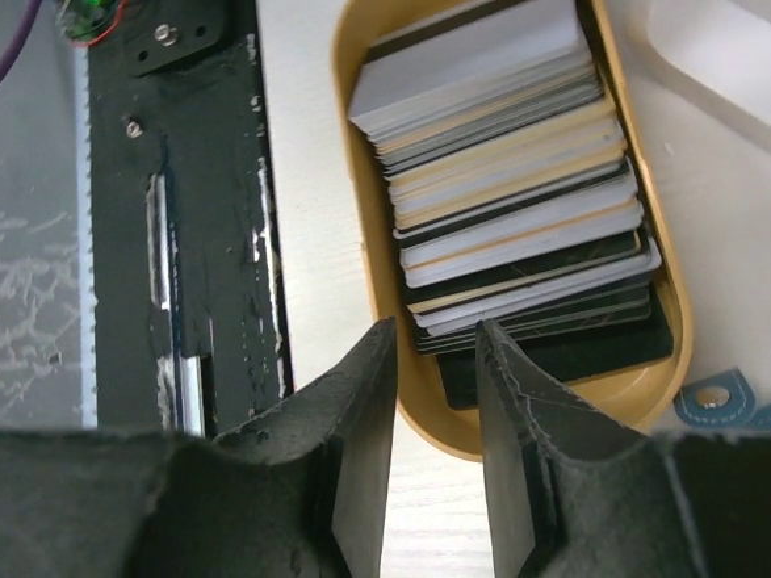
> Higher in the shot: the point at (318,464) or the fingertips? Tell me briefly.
In the shot, the fingertips appear higher than the point at (318,464).
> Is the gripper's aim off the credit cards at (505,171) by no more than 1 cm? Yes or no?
No
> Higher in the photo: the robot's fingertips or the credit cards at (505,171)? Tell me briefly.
The credit cards at (505,171) is higher in the photo.
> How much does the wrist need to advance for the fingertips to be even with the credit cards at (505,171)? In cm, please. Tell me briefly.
To be level with the credit cards at (505,171), the gripper must still advance 7.1 cm.
